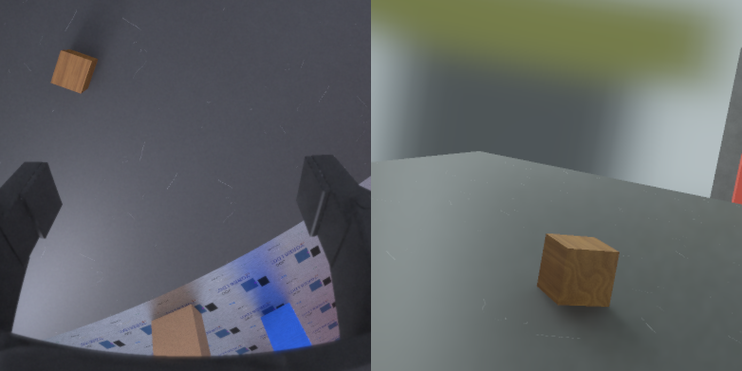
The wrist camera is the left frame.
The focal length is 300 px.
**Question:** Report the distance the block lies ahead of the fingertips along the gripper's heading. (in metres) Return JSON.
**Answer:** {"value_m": 0.273}

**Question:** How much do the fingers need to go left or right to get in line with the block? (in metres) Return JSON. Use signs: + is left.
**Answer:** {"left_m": 0.151}

